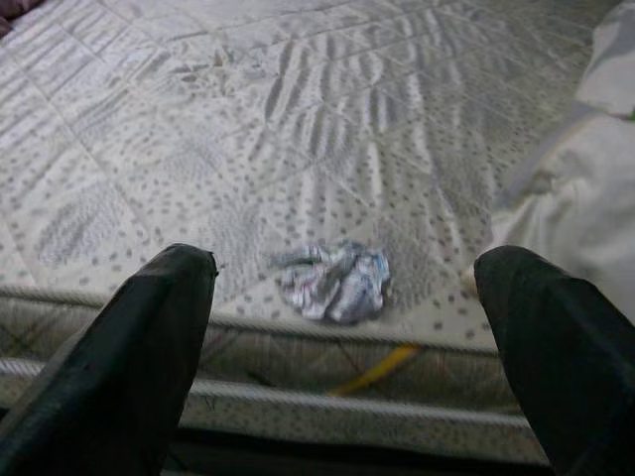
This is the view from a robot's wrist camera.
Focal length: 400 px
lens-to-point (184, 94) distance (metres)	0.55
distance from the crumpled wrapper at (331, 284) to the mattress at (327, 130) (metres)	0.25
the crumpled wrapper at (331, 284) depth (from camera) (metres)	0.33
distance from camera to the mattress at (327, 130) (metres)	0.51
